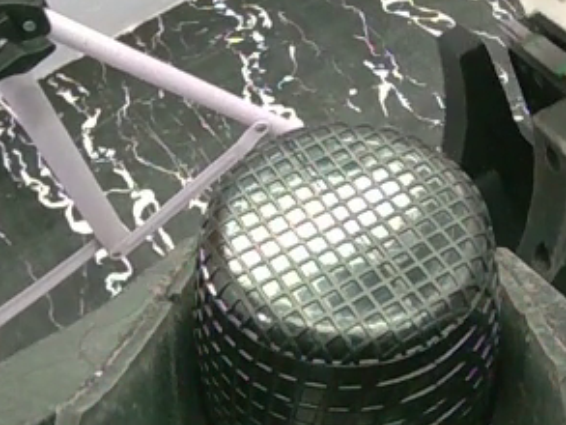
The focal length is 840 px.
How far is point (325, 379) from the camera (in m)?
0.104
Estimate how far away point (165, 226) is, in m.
0.628
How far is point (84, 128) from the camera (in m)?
0.696
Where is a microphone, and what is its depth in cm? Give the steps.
Position in the image: (340, 211)
Edges: (199, 369), (495, 369)
Apparent size = 495 - 199 = 296 px
True size ~ 4.1 cm
Distance from the camera = focal length * true size / apparent size = 840 * 4.1 / 296 = 11.6 cm
